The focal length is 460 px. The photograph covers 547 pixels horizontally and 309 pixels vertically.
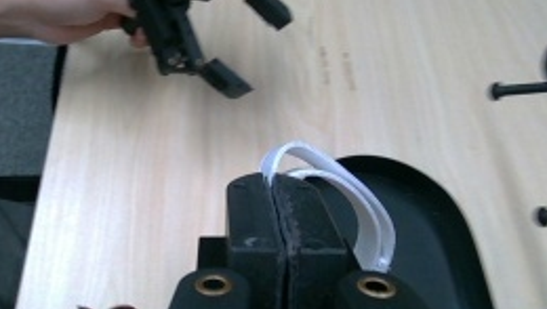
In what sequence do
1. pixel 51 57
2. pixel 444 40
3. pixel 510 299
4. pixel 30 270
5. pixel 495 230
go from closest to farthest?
1. pixel 30 270
2. pixel 510 299
3. pixel 495 230
4. pixel 444 40
5. pixel 51 57

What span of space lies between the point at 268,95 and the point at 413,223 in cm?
17.9

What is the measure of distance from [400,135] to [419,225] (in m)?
0.095

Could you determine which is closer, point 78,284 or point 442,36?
point 78,284

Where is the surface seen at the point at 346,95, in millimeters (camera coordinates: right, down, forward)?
(71, -58, 471)

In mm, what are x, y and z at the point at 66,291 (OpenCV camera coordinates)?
(-158, 105, 329)

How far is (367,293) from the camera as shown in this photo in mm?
68

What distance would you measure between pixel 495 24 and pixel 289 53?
0.812 ft

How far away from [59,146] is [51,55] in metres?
0.990

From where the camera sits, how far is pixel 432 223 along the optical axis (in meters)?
0.402

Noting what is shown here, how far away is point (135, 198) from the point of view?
0.378 metres

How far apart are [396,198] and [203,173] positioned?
170mm

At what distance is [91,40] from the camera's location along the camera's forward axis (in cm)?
45.9

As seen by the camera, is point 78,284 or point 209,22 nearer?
point 78,284

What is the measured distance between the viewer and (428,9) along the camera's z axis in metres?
0.555

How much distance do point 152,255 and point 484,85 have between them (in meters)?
0.380

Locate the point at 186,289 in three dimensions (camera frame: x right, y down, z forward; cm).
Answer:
(-1.3, 2.0, 6.7)

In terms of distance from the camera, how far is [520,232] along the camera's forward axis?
41.7 cm

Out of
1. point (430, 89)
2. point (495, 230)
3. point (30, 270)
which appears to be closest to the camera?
point (30, 270)

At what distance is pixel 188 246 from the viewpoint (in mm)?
362

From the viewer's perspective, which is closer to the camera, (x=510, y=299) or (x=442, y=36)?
(x=510, y=299)

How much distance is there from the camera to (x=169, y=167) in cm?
39.8

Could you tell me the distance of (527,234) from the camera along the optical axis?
41.7 centimetres
